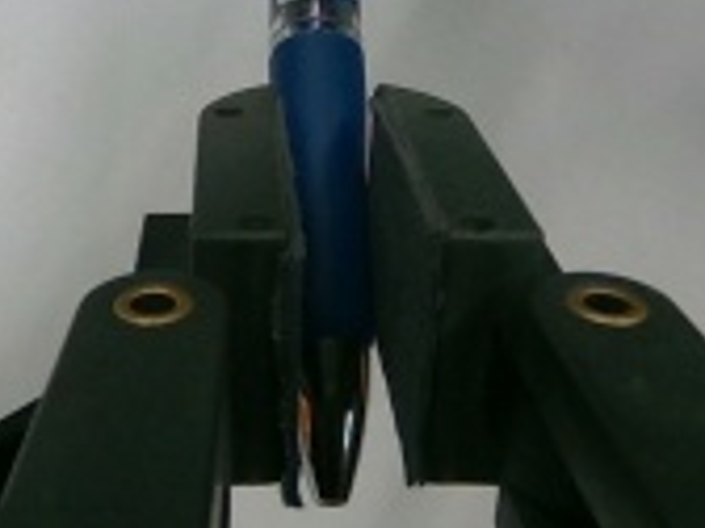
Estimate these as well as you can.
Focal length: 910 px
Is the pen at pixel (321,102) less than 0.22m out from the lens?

Yes

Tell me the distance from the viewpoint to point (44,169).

0.188m from the camera.

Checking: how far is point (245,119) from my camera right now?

Close to 0.100m.

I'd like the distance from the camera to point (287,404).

Approximately 0.084m.

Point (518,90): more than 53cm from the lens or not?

No

